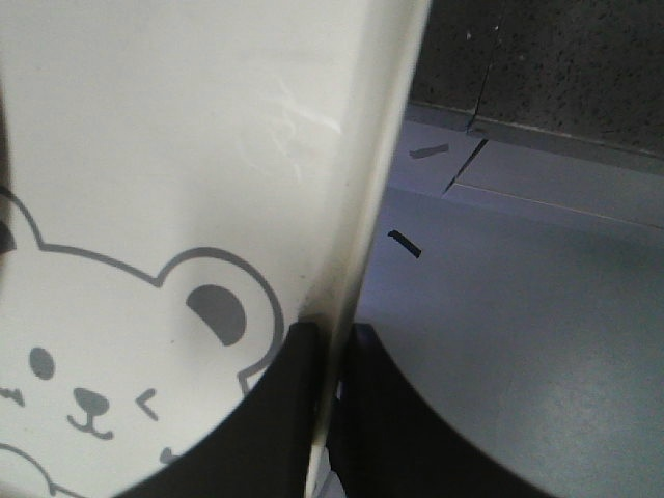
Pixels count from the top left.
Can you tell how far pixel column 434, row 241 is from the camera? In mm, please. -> It's about 1127 mm away.
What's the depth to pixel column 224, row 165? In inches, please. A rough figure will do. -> It's 5 in away.
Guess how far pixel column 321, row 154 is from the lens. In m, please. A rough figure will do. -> 0.12 m.
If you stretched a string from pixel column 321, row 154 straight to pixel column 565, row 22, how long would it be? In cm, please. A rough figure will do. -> Best guess: 20 cm.
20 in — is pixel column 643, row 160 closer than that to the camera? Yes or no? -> yes
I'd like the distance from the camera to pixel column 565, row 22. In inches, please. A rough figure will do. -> 10 in.
